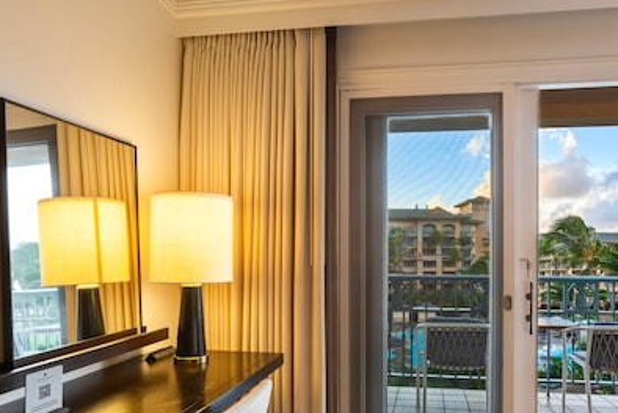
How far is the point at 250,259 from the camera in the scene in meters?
2.43

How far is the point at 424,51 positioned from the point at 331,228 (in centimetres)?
103

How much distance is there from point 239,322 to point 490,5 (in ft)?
6.45

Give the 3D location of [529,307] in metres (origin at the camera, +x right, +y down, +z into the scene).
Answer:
(1.13, 0.52, 2.26)

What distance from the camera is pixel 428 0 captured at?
2.29m

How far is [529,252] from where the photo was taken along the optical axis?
2289 mm

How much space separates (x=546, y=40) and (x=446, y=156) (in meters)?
0.74

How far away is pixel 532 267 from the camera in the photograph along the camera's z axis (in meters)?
2.28

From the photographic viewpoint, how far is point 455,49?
2405 mm

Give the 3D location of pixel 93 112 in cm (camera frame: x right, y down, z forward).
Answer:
(-82, -35, 199)

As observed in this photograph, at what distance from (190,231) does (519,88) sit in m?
1.74

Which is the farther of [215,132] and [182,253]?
[215,132]

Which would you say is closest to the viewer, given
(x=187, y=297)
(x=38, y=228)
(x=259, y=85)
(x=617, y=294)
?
(x=38, y=228)

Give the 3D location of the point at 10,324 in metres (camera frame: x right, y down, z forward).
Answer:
(-0.91, 0.37, 1.55)

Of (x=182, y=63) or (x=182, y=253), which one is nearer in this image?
(x=182, y=253)

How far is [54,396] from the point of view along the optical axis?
146 centimetres

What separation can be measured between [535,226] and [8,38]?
2.28 metres

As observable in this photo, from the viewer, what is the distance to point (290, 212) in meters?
2.39

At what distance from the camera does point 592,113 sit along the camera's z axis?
305 cm

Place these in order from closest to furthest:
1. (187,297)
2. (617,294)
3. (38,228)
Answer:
1. (38,228)
2. (187,297)
3. (617,294)

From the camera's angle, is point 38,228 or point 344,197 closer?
point 38,228

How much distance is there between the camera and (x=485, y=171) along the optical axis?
239 cm

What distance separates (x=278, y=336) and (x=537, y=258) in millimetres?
1386
